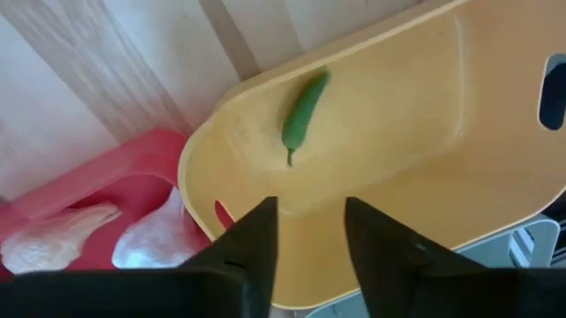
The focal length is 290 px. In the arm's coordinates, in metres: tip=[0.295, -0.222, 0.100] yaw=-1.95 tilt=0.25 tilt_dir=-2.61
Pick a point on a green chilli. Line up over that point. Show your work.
Green chilli: pixel (302, 111)
Where the gripper would land: (271, 120)
Gap right in the image: about 0.020 m
Gap up in the image: about 0.008 m
Image right, in the arm's axes = (cos(yaw), sin(yaw)) = (cos(-1.95), sin(-1.95)) = (-0.370, -0.929)
Image up, in the arm's axes = (-sin(yaw), cos(yaw)) = (0.929, -0.370)
Move = gap right * image right + gap up * image up = 0.020 * (-0.370, -0.929) + 0.008 * (0.929, -0.370) = (0.000, -0.022) m
Goal = tip + move = (0.295, -0.222) + (0.000, -0.022) = (0.295, -0.244) m
Length of the move = sqrt(0.000^2 + (-0.022)^2) = 0.022 m
Lined up to begin with (within 0.02 m)? 0.022 >= 0.02, so no
